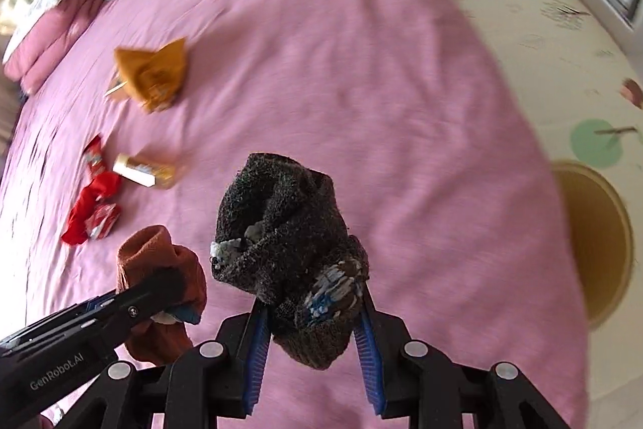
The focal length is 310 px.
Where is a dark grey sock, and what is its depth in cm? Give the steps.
Position in the image: (283, 245)
Endpoints: (230, 185), (357, 315)
Size in the image = √((357 - 230)² + (315 - 185)²) = 182 px
Real size ≈ 6.3 cm
Depth = focal length × real size / size in the image = 310 × 6.3 / 182 = 10.7 cm
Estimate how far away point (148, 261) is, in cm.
14.7
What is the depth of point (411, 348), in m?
0.08
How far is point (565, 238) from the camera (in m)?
0.20
